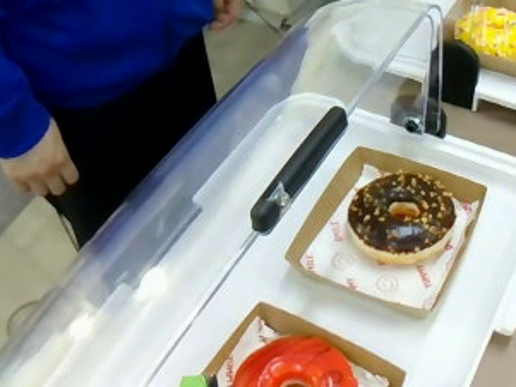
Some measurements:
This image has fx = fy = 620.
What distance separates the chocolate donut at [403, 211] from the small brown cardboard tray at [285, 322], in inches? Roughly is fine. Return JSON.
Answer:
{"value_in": 6}
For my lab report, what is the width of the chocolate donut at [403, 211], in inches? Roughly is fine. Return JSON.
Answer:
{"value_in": 4}
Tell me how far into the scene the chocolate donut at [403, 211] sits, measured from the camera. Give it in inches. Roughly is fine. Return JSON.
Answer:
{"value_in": 21}
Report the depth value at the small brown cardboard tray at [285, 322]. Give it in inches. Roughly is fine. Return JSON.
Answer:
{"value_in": 18}
